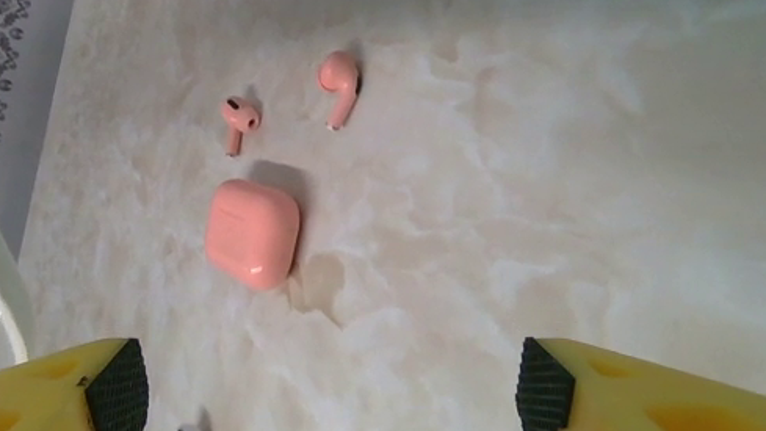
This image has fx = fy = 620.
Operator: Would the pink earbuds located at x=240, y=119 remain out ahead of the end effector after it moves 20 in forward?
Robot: no
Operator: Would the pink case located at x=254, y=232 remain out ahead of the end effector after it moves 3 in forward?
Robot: yes
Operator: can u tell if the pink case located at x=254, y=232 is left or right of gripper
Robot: I'm going with left.
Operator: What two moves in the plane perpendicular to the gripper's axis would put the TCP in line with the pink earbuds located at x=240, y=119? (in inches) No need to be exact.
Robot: You'd move 2 in left and 2 in down.
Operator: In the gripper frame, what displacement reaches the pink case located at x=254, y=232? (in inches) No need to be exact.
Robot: You'd move 1 in left, 3 in down and 6 in forward.
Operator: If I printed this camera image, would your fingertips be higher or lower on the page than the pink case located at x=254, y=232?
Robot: In the camera image, the fingertips appear lower than the pink case located at x=254, y=232.
